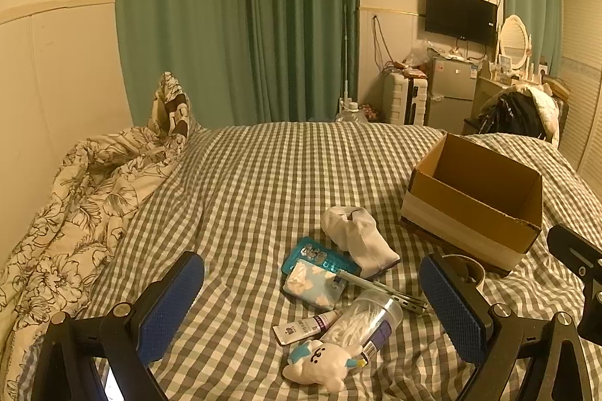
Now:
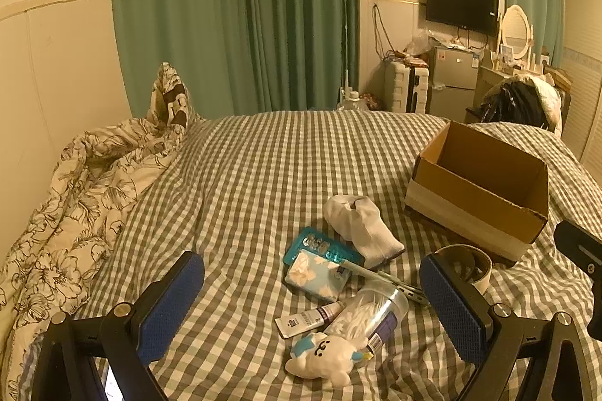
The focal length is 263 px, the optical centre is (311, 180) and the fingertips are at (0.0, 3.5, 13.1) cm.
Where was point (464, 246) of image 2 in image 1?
[459, 257]
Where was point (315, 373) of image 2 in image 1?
[310, 379]
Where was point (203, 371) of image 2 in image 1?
[204, 374]
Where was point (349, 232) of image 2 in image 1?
[346, 243]
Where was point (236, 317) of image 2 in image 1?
[236, 324]
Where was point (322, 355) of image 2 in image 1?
[318, 362]
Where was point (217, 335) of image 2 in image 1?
[218, 341]
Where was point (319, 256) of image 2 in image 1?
[317, 266]
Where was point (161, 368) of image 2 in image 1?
[162, 371]
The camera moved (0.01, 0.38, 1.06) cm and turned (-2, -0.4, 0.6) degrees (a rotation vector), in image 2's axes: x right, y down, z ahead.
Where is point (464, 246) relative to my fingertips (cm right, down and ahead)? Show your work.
In image 1: (459, 257)
Lens distortion: too large to triangulate
Depth by eye ≈ 29.5 cm
Right of the camera ≈ 20.2 cm
Down from the camera ≈ 8.7 cm
From the fingertips = (right, down, depth) - fingertips = (20.2, 8.7, 29.5) - (0.0, 3.5, 13.1) = (20.2, 5.2, 16.4) cm
Between the fingers? no
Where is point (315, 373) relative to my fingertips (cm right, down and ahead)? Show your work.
In image 1: (310, 379)
Lens distortion: too large to triangulate
Depth by eye ≈ 18.2 cm
Right of the camera ≈ 0.3 cm
Down from the camera ≈ 16.8 cm
From the fingertips = (right, down, depth) - fingertips = (0.3, 16.8, 18.2) - (0.0, 3.5, 13.1) = (0.3, 13.3, 5.1) cm
Between the fingers? no
